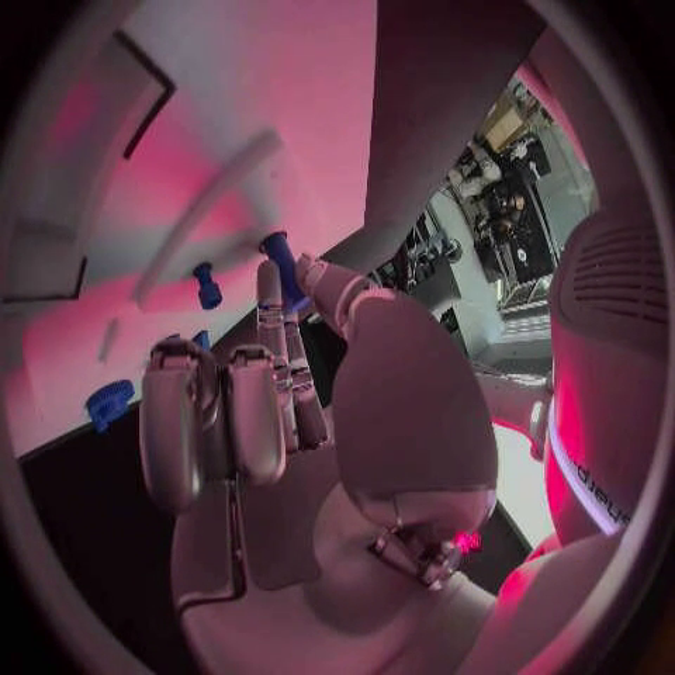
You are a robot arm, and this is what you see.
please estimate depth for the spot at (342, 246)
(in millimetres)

236 millimeters.

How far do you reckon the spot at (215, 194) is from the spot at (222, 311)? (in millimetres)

120 millimeters.

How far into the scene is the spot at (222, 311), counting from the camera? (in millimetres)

165 millimeters.

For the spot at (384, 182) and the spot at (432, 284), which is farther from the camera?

The spot at (432, 284).

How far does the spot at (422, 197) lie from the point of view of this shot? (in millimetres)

230 millimeters.

